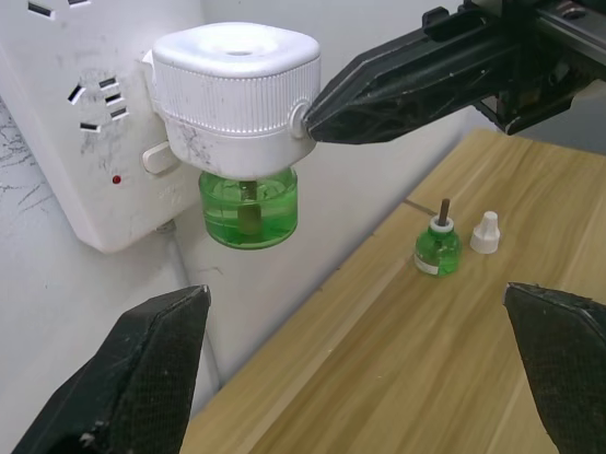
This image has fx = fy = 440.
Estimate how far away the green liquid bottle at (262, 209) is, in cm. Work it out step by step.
Real size ≈ 3.8 cm
Opposite edges: (203, 211), (296, 208)
Size in pixels = √((296 − 203)² + (211 − 208)²) = 93 px
Depth = focal length × real size / size in pixels = 440 × 3.8 / 93 = 18.0 cm
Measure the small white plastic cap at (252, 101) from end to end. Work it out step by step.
Real size ≈ 5.8 cm
Opposite edges: (155, 101), (312, 101)
Size in pixels = 312 − 155 = 157 px
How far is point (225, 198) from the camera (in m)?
0.169
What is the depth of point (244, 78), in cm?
13.4
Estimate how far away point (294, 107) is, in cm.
14.5
